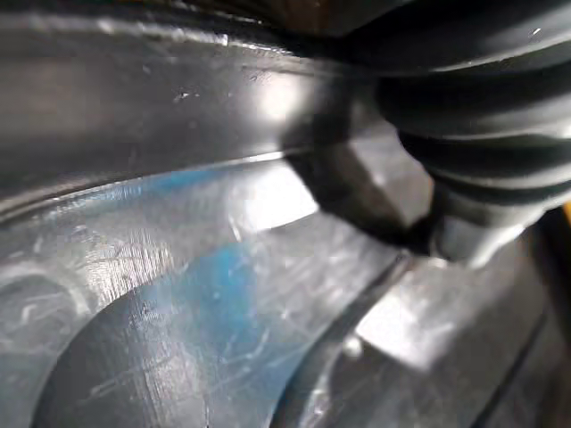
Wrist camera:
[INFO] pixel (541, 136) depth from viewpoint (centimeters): 6.2
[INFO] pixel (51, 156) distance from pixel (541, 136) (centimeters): 11.4
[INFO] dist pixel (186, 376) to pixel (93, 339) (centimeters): 2.7
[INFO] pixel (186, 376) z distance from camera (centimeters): 7.6
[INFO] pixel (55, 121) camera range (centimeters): 5.5
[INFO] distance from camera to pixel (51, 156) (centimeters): 6.4
